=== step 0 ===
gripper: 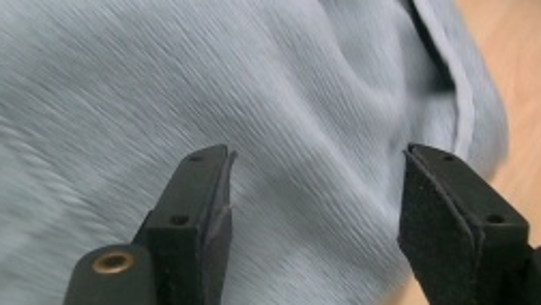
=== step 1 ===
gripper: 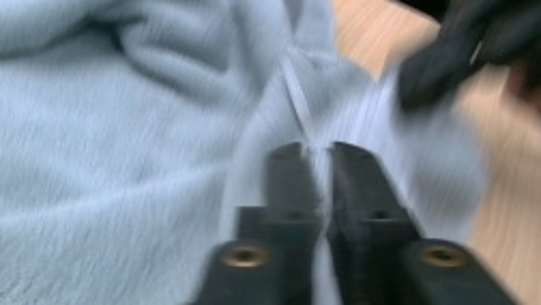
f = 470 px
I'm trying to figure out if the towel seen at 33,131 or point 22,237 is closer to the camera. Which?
point 22,237
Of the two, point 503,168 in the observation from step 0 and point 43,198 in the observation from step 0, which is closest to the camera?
point 43,198 in the observation from step 0
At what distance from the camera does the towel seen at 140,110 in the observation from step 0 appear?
13.4 cm
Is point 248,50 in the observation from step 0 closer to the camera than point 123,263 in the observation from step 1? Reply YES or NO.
YES
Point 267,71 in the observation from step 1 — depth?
30.7 cm
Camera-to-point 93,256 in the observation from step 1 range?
20.1 cm
